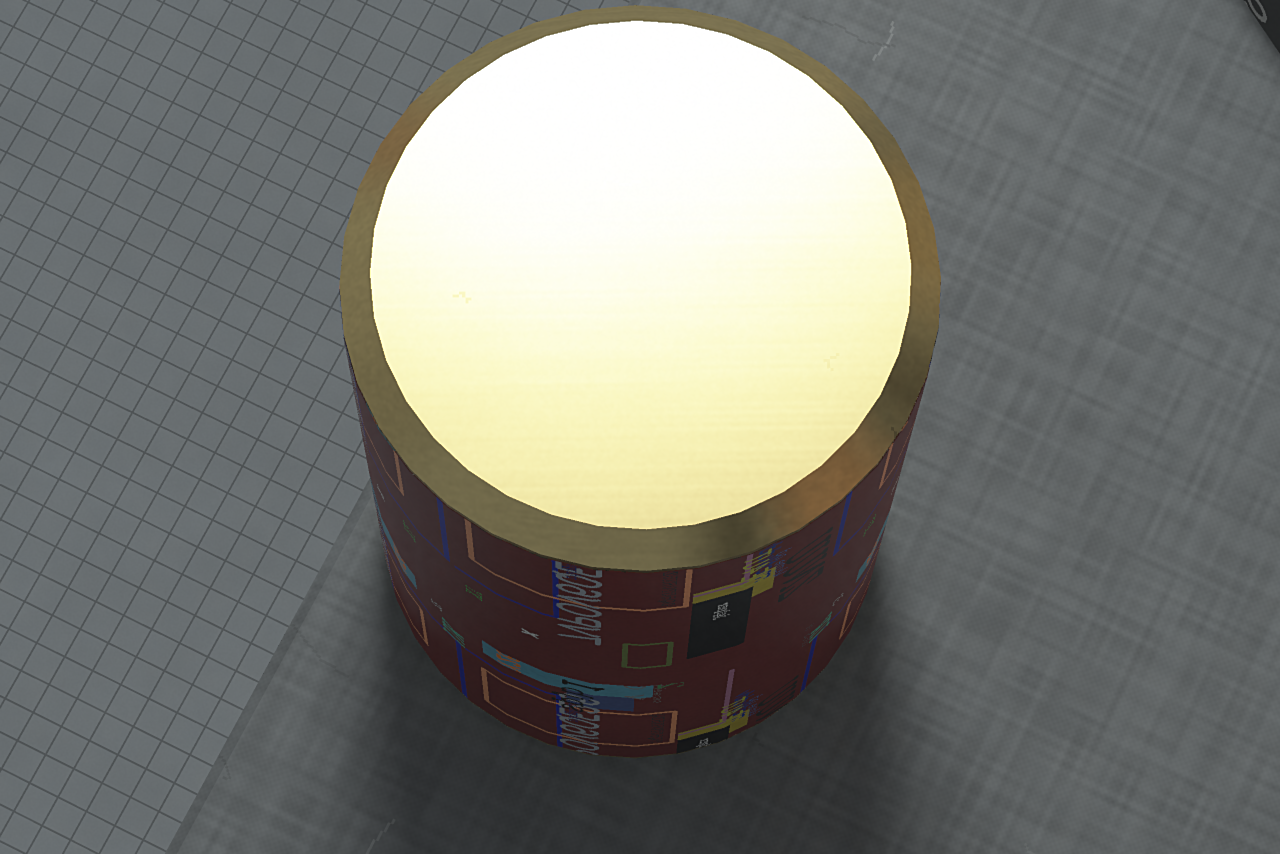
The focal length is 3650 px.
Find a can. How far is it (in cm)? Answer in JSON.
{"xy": [636, 371], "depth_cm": 44.1}
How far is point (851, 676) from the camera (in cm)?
54.3
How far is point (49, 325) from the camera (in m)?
1.33
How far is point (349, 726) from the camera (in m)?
0.54
